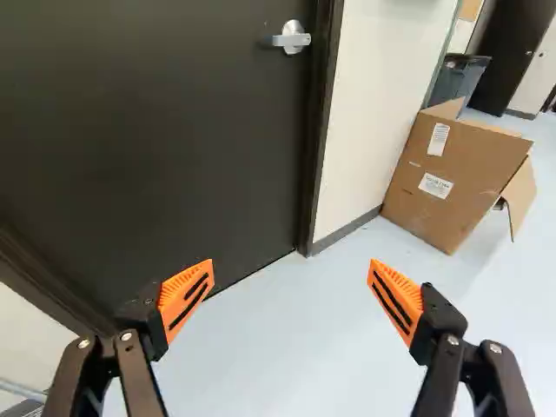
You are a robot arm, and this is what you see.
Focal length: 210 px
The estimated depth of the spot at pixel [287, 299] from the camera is 98 centimeters.
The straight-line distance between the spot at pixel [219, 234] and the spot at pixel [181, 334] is 44 centimeters.
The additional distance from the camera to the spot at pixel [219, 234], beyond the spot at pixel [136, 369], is 74 centimeters.
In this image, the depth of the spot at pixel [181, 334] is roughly 84 centimeters.
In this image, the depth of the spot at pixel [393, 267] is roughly 114 centimeters.
